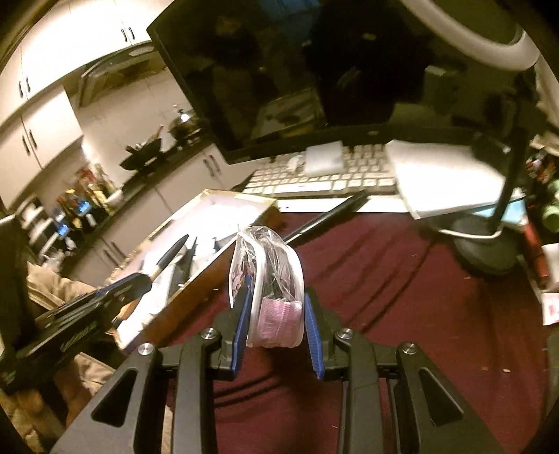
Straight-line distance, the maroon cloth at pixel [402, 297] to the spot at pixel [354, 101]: 31 cm.
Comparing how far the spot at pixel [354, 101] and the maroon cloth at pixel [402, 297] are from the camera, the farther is the spot at pixel [354, 101].
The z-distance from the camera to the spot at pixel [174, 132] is 128 cm.
